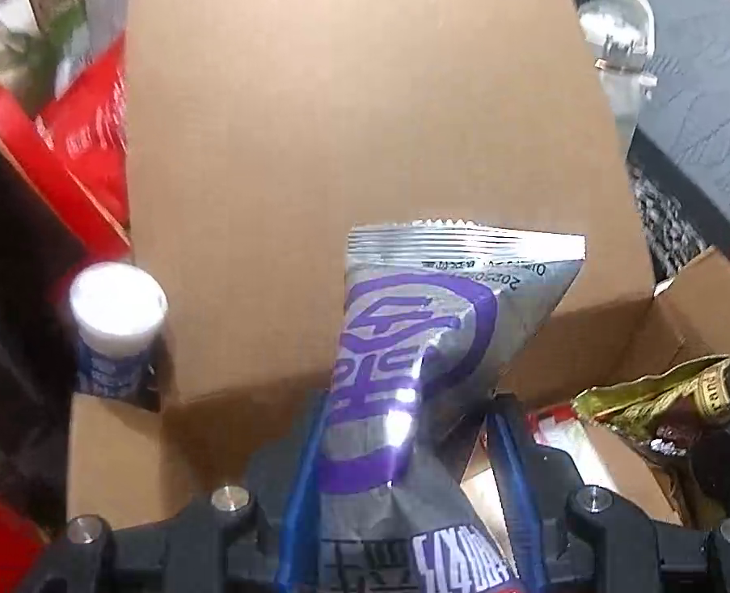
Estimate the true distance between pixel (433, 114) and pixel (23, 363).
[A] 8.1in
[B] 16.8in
A
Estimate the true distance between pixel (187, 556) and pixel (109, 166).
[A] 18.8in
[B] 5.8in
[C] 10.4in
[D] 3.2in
C
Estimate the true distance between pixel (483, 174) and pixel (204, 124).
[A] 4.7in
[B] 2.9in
A
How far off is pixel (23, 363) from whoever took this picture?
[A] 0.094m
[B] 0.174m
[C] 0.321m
B
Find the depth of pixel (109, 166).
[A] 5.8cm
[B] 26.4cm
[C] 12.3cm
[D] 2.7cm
B
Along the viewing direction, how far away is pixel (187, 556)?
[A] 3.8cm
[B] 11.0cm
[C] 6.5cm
C
